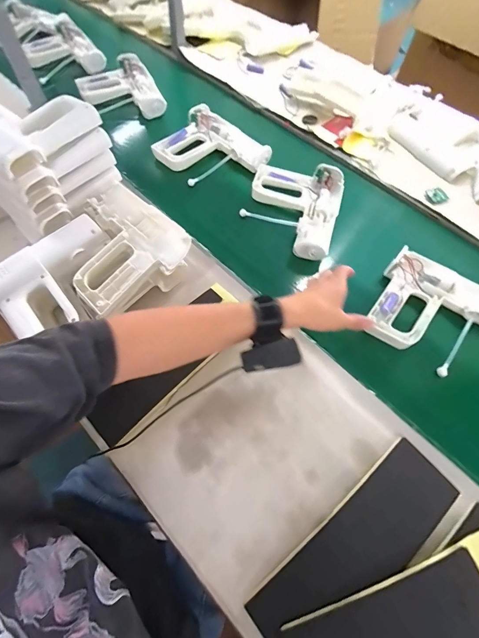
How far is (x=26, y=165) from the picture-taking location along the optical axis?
1.534ft

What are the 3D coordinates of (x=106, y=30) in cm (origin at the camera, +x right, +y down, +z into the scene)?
(-42.9, -92.8, 101.5)

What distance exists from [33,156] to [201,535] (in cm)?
58.7

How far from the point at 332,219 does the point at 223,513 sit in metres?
0.549

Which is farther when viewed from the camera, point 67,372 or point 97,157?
point 97,157

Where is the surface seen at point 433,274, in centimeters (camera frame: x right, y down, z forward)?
(34.0, -7.9, 58.1)

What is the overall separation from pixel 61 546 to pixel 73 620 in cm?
9.8

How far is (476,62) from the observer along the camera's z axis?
1.133 m

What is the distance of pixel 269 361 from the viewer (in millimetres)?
388

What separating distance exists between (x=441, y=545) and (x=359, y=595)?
122 millimetres

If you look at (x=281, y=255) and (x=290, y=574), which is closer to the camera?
(x=290, y=574)

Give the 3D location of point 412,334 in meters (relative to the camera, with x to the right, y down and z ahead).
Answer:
(0.283, 0.026, 0.539)

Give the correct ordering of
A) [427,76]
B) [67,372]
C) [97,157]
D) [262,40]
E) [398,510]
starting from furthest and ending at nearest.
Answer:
[427,76] > [262,40] > [97,157] > [398,510] > [67,372]

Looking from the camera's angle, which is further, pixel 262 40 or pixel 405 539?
pixel 262 40

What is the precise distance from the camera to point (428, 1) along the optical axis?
1099mm

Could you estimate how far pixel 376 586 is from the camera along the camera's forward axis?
14.88 inches

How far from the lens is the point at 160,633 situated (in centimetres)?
41.5

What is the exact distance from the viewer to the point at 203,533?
41.5cm

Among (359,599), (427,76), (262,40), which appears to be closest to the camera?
(359,599)

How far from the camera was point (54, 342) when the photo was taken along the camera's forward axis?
0.291m

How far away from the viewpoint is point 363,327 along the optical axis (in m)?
0.459

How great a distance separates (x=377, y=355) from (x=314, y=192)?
1.191 feet

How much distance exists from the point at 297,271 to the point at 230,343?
0.311 meters
